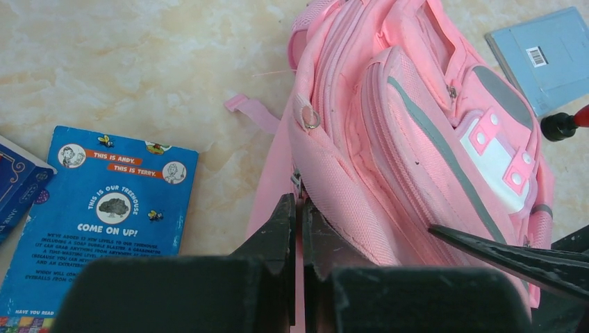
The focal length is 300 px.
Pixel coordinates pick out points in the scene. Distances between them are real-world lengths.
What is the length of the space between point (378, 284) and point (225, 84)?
13.87 inches

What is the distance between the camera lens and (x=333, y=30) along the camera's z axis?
0.185 meters

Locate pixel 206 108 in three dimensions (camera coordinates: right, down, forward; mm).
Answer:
(-106, -66, 341)

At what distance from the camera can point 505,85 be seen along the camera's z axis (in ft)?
1.163

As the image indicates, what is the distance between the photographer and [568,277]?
10.2cm

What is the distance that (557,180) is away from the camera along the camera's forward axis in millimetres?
443

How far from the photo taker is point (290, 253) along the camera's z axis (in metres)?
0.080

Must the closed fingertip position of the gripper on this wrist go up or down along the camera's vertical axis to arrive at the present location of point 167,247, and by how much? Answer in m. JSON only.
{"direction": "down", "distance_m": 0.057}

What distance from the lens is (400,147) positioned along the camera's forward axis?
15.5 cm

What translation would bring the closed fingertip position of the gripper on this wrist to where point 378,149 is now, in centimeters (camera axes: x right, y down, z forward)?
(4.2, -2.8, 0.9)

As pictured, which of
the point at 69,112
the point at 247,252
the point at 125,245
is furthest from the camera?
the point at 69,112

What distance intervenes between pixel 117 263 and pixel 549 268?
13.4 centimetres

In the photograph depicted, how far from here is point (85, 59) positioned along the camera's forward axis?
322 mm

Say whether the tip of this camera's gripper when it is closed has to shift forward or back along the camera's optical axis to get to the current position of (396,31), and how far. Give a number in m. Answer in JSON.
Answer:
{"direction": "forward", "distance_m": 0.102}

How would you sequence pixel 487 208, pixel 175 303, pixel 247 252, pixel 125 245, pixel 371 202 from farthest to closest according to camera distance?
pixel 125 245
pixel 487 208
pixel 371 202
pixel 247 252
pixel 175 303

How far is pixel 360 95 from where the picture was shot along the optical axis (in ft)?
0.550

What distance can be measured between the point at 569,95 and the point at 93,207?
0.673 meters

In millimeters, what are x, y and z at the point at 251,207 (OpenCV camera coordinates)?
(-52, 44, 329)

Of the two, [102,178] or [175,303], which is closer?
[175,303]

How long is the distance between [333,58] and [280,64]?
217mm

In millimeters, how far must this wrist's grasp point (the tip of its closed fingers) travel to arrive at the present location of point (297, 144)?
30

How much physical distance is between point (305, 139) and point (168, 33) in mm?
292

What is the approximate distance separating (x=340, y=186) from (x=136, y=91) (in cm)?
28.6

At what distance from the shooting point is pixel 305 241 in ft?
0.299

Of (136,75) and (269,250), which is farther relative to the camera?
(136,75)

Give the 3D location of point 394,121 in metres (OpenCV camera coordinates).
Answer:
(0.050, -0.024, 0.159)

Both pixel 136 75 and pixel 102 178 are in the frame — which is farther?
pixel 136 75
